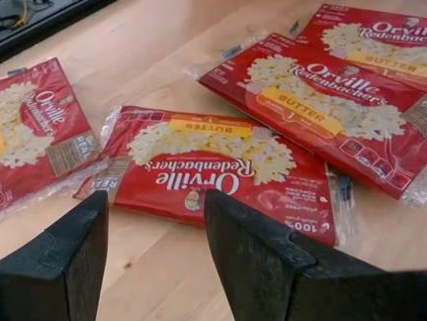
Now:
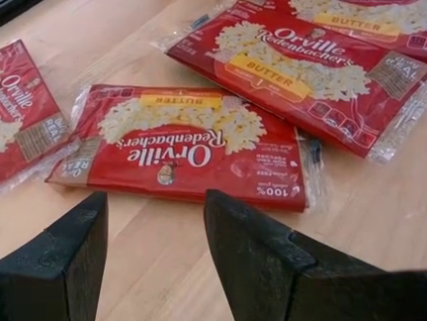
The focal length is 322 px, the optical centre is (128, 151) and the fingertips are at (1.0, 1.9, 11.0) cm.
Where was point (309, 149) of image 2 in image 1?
[340, 186]
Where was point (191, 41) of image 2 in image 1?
[223, 70]
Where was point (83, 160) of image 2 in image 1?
[111, 180]
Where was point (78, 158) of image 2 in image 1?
[107, 176]
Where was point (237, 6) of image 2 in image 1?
[270, 39]
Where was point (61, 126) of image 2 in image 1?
[92, 144]
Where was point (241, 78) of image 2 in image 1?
[272, 110]
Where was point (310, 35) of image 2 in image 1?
[343, 72]
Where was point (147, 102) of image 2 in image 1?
[177, 127]
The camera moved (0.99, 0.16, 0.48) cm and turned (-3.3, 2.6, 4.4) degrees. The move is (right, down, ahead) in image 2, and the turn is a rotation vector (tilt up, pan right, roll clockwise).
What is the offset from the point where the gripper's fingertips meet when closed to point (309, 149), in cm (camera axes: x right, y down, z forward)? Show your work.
In image 1: (340, 186)
Lens distortion: small
With the camera's turn undone = (340, 186) rotated by (3.3, -2.6, -4.4) degrees = (320, 151)
Parallax in x = 320 − 309 = 11 px
Pixels from centre = 320 − 128 = 192 px
Depth = (focal length × move right − pixels from centre × move ahead) / parallax = (322 × 0.99 − 192 × 0.48) / 11 = (318.78 − 92.16) / 11 = 226.62 / 11 = 20.6 cm
Right of the camera ≈ 11.8 cm
Down from the camera ≈ -0.2 cm
From the fingertips = (right, down, depth) − fingertips = (11.8, -0.2, 20.6) − (1.0, 1.9, 11.0) = (10.8, -2.1, 9.6) cm
Is that point where the fingertips would close? no
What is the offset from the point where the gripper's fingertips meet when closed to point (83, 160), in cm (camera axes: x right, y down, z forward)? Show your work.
In image 1: (111, 180)
Lens distortion: small
With the camera's turn undone = (111, 180) rotated by (3.3, -2.6, -4.4) degrees = (98, 163)
Parallax in x = 98 − 83 = 15 px
Pixels from centre = 98 − 128 = -30 px
Depth = (focal length × move right − pixels from centre × move ahead) / parallax = (322 × 0.99 − (-30) × 0.48) / 15 = (318.78 − (-14.4)) / 15 = 333.18 / 15 = 22.2 cm
Right of the camera = (x − centre x) × depth / focal length = (83 − 128) × 22.2 / 322 = -3.1 cm
Down from the camera = (y − centre y) × depth / focal length = (160 − 151) × 22.2 / 322 = 0.6 cm
From the fingertips = (right, down, depth) − fingertips = (-3.1, 0.6, 22.2) − (1.0, 1.9, 11.0) = (-4.1, -1.3, 11.2) cm
Is that point where the fingertips would close? no
